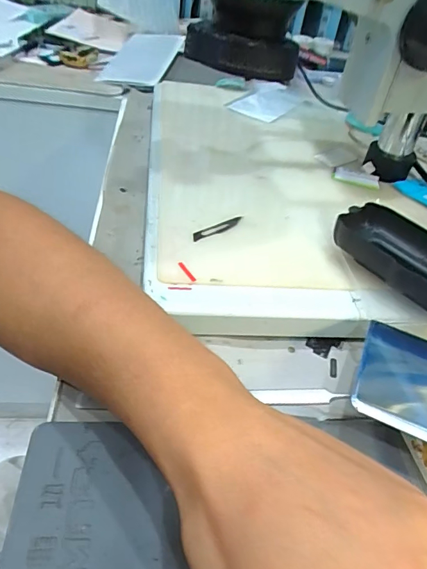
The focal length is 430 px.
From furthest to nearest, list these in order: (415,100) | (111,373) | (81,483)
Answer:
(415,100) → (81,483) → (111,373)

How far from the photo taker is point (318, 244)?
0.975ft

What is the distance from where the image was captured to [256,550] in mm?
114

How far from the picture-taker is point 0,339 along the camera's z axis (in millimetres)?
228

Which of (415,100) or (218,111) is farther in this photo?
(218,111)

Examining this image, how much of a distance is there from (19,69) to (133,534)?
1.956 feet

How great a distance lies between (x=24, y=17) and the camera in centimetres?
79.1

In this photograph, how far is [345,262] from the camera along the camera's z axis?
0.29 metres

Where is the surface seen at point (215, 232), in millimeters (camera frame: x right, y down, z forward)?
(1, -36, 296)

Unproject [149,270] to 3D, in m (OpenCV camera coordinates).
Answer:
(-0.039, -0.008, 0.264)

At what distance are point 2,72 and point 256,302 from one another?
0.49 m

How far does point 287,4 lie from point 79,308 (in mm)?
229

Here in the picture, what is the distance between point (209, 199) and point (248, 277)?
3.29 inches

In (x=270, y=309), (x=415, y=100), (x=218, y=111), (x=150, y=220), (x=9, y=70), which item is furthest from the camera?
(x=9, y=70)

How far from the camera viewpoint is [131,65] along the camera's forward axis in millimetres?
605

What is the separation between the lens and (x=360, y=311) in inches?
10.42

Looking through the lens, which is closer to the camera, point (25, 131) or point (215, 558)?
point (215, 558)

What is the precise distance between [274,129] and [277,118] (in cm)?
2.2

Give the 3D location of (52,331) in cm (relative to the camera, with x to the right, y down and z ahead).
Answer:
(-7.1, 2.1, 18.9)

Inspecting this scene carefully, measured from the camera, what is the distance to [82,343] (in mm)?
177

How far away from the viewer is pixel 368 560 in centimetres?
10.6

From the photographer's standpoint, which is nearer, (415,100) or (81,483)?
(81,483)

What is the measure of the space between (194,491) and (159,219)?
7.79 inches
